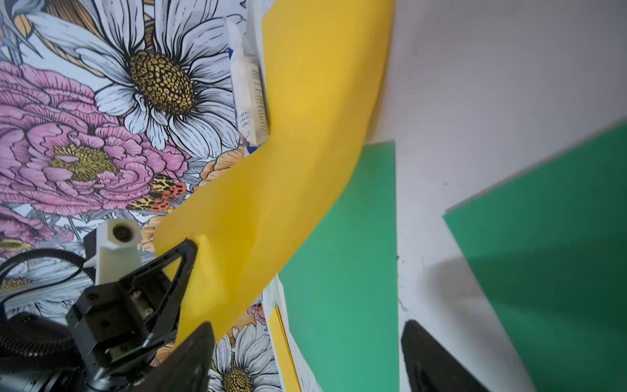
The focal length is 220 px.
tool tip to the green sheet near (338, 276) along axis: 9cm
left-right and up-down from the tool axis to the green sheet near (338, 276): Right 3cm; down 5cm
